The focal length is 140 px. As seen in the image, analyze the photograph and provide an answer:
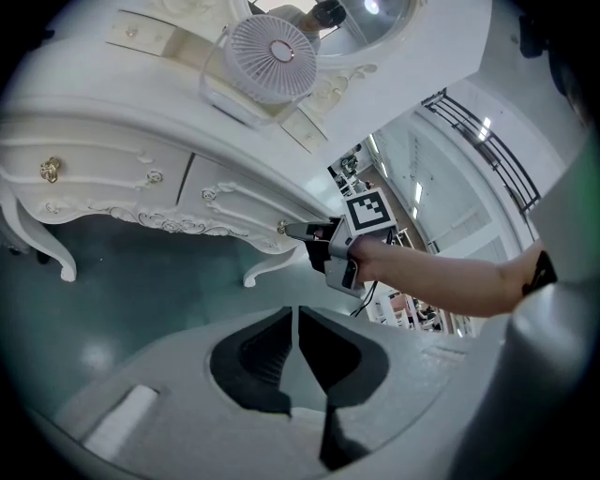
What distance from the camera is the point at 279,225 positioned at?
31.9 cm

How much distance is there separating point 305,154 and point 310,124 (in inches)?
3.72

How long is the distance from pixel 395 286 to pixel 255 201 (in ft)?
0.86

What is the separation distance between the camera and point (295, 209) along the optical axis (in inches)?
11.42

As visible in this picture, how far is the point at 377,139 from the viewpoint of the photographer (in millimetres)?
3422

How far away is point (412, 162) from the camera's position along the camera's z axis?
2638mm

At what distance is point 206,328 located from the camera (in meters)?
0.06

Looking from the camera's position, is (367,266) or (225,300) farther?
(225,300)

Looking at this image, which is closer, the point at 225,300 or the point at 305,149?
the point at 305,149

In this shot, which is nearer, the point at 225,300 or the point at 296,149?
the point at 296,149

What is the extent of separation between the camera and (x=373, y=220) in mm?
177

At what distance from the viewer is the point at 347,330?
2.64 inches

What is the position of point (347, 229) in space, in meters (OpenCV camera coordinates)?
(0.069, -0.013, 0.191)

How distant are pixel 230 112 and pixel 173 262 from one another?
71.1 centimetres

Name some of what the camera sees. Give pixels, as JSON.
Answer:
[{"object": "green floor", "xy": [141, 281]}]

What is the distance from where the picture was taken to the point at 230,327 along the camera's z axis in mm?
69

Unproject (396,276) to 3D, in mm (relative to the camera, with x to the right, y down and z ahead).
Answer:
(132, 50, 164)

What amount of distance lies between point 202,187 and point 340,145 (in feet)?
2.21
